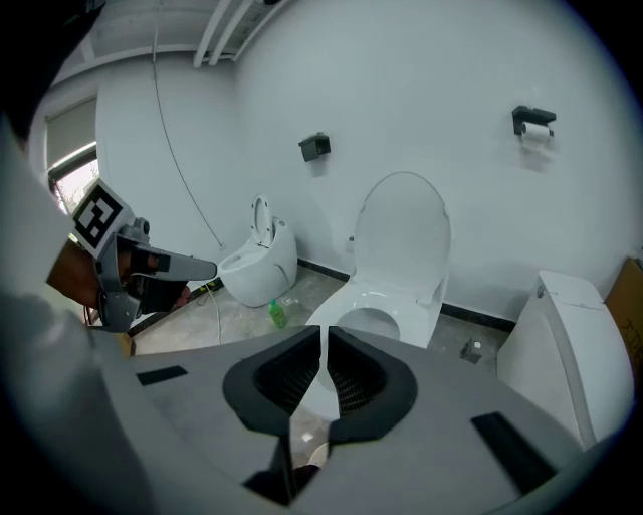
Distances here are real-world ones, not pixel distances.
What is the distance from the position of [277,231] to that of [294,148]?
653 millimetres

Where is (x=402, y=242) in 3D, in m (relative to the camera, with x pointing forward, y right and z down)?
(0.493, 0.280, -0.030)

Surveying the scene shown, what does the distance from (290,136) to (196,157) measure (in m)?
1.04

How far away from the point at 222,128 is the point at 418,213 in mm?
2003

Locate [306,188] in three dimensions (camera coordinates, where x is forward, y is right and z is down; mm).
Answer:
(1124, -118, -487)

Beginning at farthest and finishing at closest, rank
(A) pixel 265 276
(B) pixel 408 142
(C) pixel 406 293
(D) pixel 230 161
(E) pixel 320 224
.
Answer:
(D) pixel 230 161
(E) pixel 320 224
(A) pixel 265 276
(B) pixel 408 142
(C) pixel 406 293

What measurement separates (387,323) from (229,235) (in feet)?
5.67

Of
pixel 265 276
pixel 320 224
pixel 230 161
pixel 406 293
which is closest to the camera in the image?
pixel 406 293

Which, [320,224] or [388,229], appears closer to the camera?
[388,229]

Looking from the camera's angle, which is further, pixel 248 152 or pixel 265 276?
pixel 248 152

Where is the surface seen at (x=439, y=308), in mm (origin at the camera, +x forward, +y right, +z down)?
(439, 414, 201)

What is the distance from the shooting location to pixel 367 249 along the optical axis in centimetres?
59.0

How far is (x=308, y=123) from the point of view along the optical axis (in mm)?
843

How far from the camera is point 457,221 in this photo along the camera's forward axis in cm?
56.9

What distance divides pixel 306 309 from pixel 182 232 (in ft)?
4.70

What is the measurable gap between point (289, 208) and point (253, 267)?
0.65m

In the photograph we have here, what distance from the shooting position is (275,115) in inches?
38.26

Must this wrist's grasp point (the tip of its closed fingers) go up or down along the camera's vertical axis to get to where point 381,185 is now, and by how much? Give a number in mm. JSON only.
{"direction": "up", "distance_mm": 289}

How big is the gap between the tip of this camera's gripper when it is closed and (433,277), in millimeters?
499

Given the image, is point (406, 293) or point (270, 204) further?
point (270, 204)

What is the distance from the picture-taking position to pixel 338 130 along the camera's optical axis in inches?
29.72

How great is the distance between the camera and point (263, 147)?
4.056 feet

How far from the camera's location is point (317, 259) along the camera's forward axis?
1.41 meters

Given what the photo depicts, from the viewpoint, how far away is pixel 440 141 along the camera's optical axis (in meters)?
0.47

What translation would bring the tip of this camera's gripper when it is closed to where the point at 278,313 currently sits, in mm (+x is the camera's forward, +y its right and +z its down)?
(776, -262, 330)

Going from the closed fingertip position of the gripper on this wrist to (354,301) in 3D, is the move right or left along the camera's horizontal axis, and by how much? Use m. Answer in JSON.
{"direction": "right", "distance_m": 0.122}

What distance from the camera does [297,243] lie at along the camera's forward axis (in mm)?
1524
